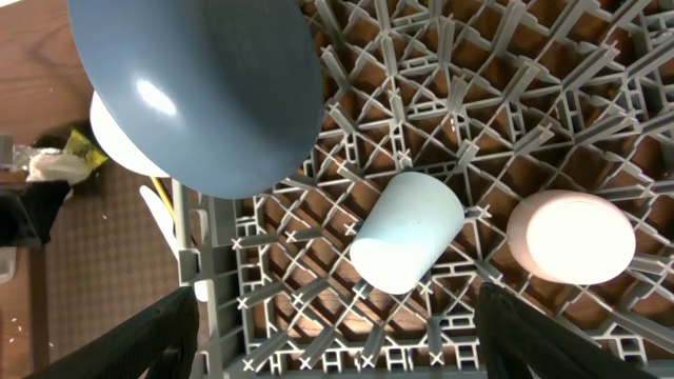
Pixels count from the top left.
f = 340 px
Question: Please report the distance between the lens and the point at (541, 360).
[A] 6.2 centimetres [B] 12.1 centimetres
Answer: [A]

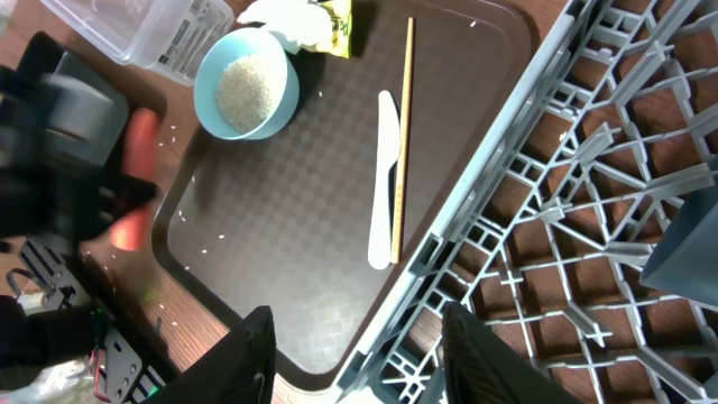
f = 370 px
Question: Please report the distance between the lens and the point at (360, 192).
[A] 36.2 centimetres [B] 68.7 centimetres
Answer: [A]

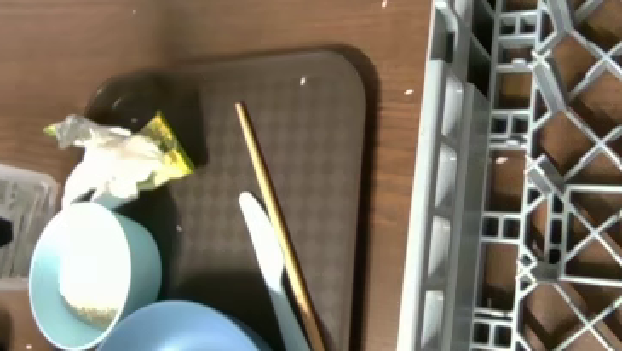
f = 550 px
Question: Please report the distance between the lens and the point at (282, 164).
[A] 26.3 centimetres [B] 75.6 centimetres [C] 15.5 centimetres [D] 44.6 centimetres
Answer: [D]

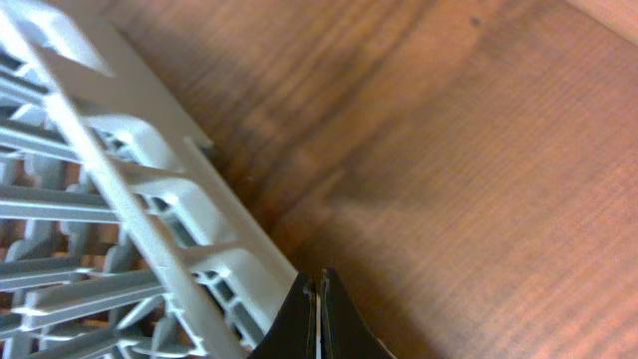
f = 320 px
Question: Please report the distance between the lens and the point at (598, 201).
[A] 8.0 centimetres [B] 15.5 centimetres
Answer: [B]

